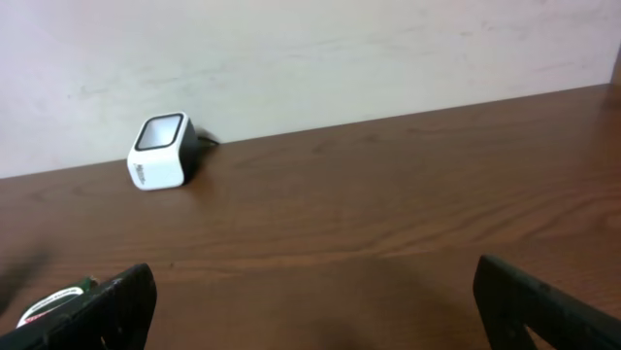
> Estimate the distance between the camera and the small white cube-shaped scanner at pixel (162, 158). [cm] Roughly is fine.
48 centimeters.
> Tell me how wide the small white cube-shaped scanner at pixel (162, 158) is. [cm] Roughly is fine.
12 centimeters.
